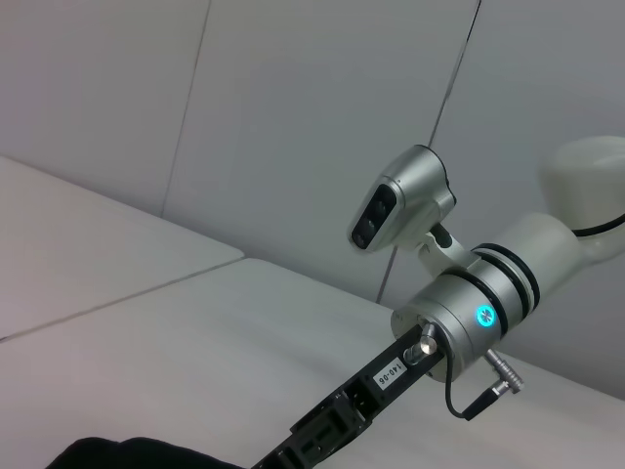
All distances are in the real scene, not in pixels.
What distance separates the spot at (171, 429) from the spot at (19, 361)? A rough figure will do. Write numbers in words. thirteen centimetres
If you stretched a string from the spot at (201, 256) straight to the spot at (414, 171), how long would it be? A rough figure will do. Write numbers in words. forty-four centimetres
At what distance from the camera does the spot at (171, 429) appear? A rough figure will do. Write numbers in words. forty-two centimetres
I want the one farther from the camera, the spot at (19, 361) or the spot at (479, 29). the spot at (479, 29)
From this vantage point, how far off is the spot at (201, 256)? A rough figure will do. Write numbers in words. eighty-one centimetres
which one is more distant the spot at (414, 171) or the spot at (477, 89) the spot at (477, 89)
How much distance separates the camera from the spot at (201, 202)? A rough figure will do. Write numbers in words. ninety-two centimetres
